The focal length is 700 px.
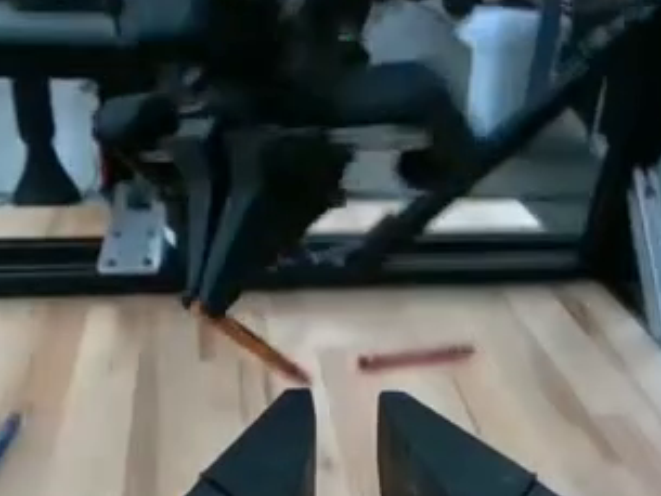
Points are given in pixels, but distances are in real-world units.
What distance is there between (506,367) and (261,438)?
0.46 m

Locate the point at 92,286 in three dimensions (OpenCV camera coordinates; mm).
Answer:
(-197, 32, 566)

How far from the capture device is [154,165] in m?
0.36

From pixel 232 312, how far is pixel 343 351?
100 mm

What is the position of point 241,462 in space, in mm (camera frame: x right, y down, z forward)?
(-10, 24, 77)

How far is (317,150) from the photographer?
284 mm

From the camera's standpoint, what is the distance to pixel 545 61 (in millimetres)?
3228

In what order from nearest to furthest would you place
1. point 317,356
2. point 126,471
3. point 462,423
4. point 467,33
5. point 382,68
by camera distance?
point 382,68, point 126,471, point 462,423, point 317,356, point 467,33

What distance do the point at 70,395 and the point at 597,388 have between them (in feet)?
1.21

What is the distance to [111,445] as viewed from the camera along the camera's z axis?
418 mm

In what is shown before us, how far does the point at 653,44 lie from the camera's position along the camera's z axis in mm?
551

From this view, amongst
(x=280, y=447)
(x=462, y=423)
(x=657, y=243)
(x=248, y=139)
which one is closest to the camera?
(x=280, y=447)

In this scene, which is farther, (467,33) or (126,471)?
(467,33)

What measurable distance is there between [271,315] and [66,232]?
23.1cm

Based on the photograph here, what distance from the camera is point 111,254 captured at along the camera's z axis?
1.922ft

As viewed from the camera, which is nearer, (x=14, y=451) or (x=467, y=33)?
(x=14, y=451)

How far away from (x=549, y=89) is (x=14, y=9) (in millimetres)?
673

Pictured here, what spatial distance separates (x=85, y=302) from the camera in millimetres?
558

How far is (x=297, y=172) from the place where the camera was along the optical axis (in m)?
0.29

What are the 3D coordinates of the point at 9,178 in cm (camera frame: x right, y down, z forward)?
(-131.9, -28.5, 281.9)

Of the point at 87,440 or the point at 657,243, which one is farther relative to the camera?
the point at 657,243

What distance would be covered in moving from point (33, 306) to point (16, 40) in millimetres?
407

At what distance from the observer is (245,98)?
0.927 ft
